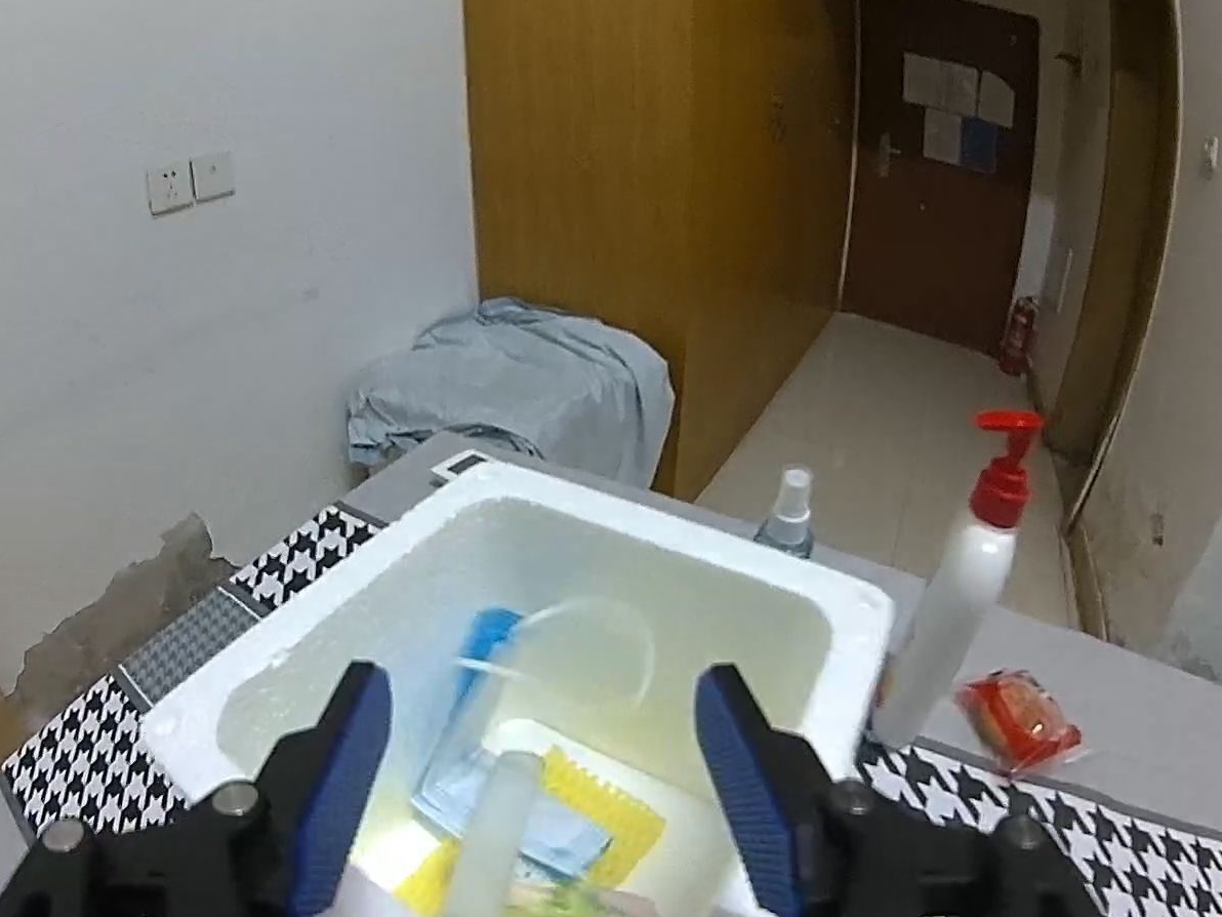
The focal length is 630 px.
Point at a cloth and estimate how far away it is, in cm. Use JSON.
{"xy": [566, 389], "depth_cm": 123.7}
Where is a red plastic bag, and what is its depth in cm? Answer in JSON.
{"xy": [1010, 709], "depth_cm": 28.8}
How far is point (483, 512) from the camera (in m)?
0.244
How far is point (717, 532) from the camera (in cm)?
21.9
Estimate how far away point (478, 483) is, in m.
0.252
